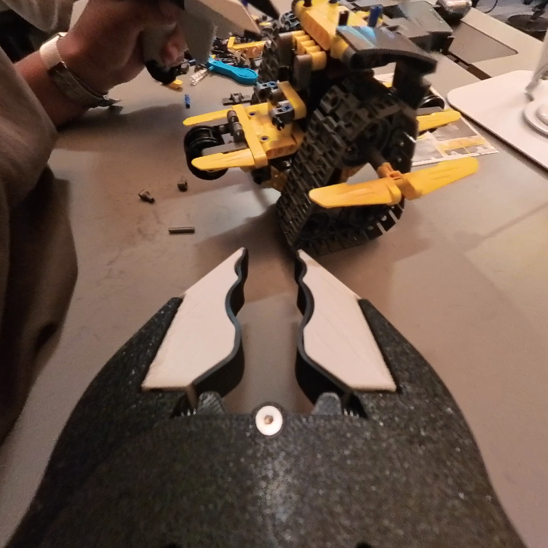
The point at (227, 52) vs the point at (459, 365): how much deeper into the scene is the first? Answer: about 0.212 m
distance camera the point at (56, 381) Answer: about 0.156 m
Of the point at (259, 336) and the point at (513, 1), which has the smaller depth? Answer: the point at (259, 336)
Let me know whether the point at (52, 447) is farther from the camera than 0.3 m. Reply YES or NO. Answer: NO
The point at (204, 293) is how far from the camera? Answer: about 0.096 m
